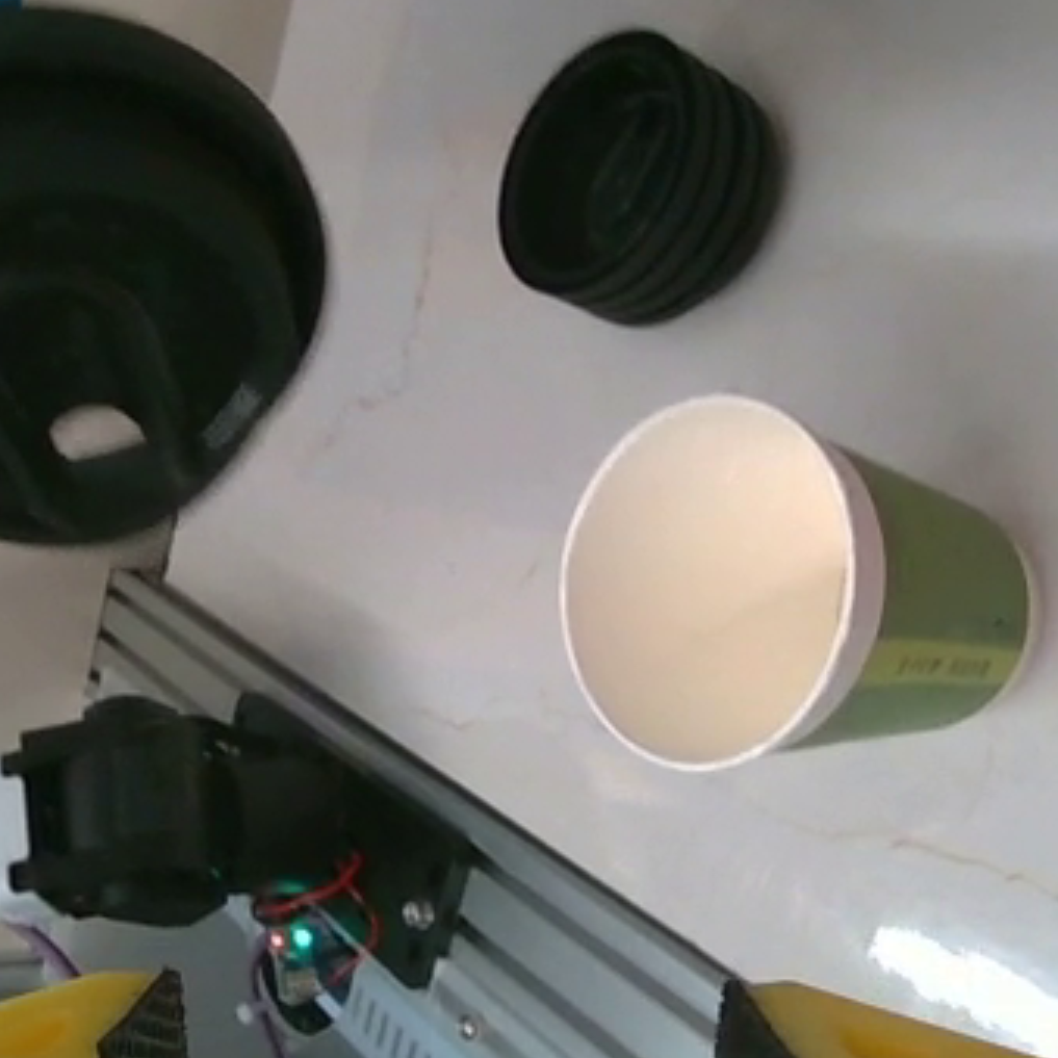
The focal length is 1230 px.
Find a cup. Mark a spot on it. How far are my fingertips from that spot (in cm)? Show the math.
Where the fingertips would meet: pixel (451, 1031), depth: about 9.4 cm
Cup: pixel (722, 594), depth: about 34.2 cm
Ahead = object depth - fingertip depth = 34.2 - 9.4 = 24.8 cm
Right of the fingertips: about 7.9 cm
Down from the fingertips: about -3.3 cm
Distance = sqrt(ahead^2 + right^2 + down^2) = sqrt(24.8^2 + 7.9^2 + (-3.3)^2) = 26.2 cm
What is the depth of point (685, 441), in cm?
30.6
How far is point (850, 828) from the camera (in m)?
0.37
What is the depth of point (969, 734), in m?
0.34
